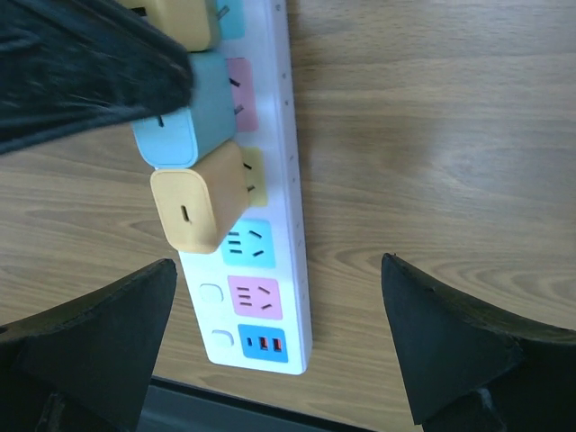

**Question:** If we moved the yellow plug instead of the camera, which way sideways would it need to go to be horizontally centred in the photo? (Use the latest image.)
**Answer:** right

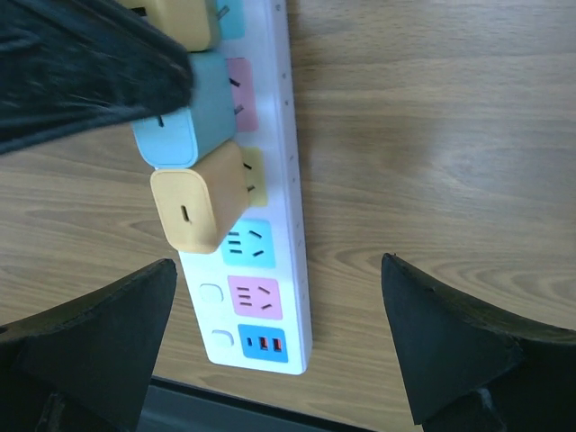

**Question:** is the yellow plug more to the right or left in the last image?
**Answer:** left

